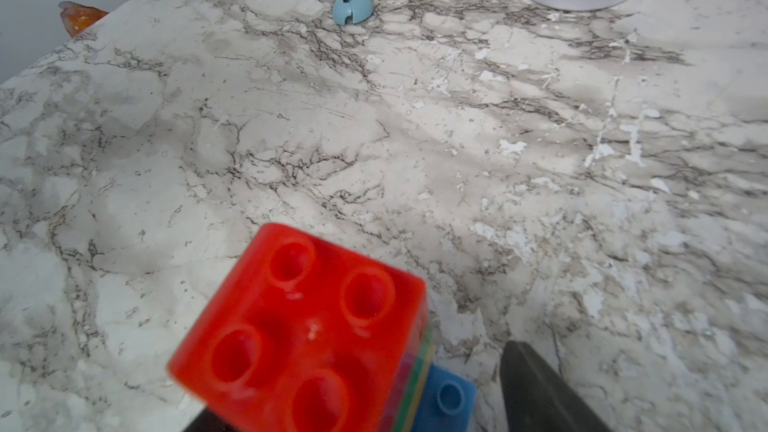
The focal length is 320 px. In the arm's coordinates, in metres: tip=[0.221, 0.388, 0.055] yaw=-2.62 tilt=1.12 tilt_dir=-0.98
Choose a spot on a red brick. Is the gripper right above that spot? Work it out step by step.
Red brick: at (301, 343)
Where the gripper would land: (387, 365)
Error right in the picture ≈ -0.010 m
Error up in the picture ≈ -0.002 m
Picture right, in the arm's axes = (cos(yaw), sin(yaw)) = (cos(-2.62), sin(-2.62)) = (-0.867, -0.498)
Picture up, in the arm's axes = (-sin(yaw), cos(yaw)) = (0.498, -0.867)
Move = error right · picture right + error up · picture up = -0.010 · (-0.867, -0.498) + (-0.002) · (0.498, -0.867) = (0.008, 0.007) m
New position = tip + move = (0.221, 0.388) + (0.008, 0.007) = (0.229, 0.395) m
Length of the move = √(0.008² + 0.007²) = 0.011 m
Lined up (within 0.02 m)? 0.011 < 0.02, so yes
